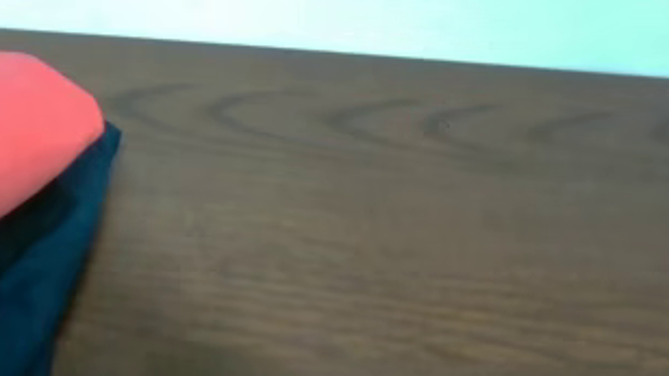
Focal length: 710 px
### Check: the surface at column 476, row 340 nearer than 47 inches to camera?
Yes.

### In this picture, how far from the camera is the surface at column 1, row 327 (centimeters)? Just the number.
37.6

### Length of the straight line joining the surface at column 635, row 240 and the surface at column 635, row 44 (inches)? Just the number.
9.5

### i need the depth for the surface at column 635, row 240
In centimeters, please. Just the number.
64.3

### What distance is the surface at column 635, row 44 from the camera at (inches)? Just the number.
31.0

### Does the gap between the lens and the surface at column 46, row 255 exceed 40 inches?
No.

